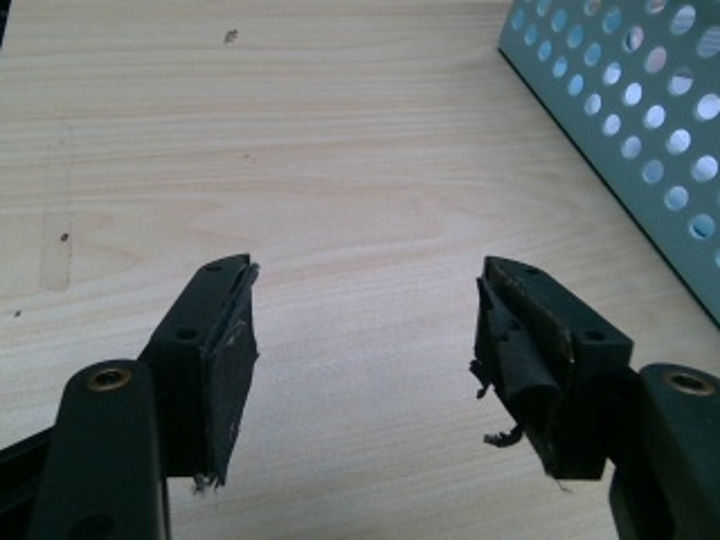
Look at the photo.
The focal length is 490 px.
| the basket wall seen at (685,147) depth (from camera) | 19.5 centimetres |
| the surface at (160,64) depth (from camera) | 23.6 centimetres |
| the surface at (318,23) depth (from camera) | 28.2 centimetres |
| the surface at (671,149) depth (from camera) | 19.7 centimetres |
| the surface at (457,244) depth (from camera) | 19.9 centimetres |
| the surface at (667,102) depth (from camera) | 19.7 centimetres |
